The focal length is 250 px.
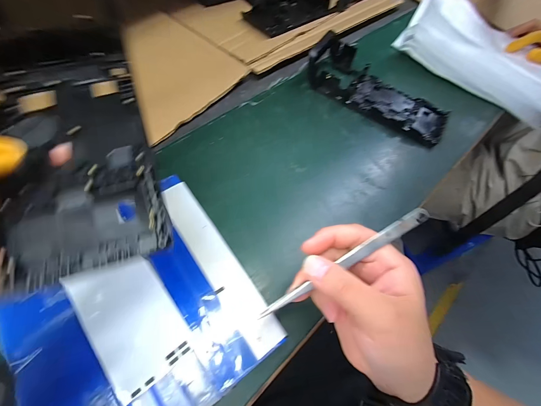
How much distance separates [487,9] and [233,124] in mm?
620

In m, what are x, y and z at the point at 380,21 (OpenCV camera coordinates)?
(0.213, -0.353, 0.482)

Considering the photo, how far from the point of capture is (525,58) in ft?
1.479

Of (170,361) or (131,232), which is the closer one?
(131,232)

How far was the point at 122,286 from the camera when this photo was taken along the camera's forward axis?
224 mm

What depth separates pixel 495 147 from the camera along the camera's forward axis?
24.26 inches

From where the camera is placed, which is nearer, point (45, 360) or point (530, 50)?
point (45, 360)

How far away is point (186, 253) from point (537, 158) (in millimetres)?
730

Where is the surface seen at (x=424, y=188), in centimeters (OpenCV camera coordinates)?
(20.0, -1.8, 32.2)

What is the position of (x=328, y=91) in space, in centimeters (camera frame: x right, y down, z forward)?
(8.5, -16.5, 36.7)

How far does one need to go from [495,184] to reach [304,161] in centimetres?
53.9

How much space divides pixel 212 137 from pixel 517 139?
695 mm

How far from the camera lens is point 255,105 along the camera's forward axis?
35.3cm

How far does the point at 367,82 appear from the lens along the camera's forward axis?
38.6cm

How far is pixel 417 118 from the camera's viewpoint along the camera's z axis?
14.39 inches

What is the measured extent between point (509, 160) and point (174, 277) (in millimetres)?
722

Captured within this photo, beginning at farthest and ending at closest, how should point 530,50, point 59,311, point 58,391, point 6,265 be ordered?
1. point 530,50
2. point 59,311
3. point 58,391
4. point 6,265

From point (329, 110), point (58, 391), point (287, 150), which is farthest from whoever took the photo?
point (329, 110)

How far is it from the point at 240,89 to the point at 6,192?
30.0 cm

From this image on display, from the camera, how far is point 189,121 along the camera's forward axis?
1.070ft

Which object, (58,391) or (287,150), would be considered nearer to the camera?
(58,391)

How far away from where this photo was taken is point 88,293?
217mm

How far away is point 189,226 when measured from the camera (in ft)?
0.845
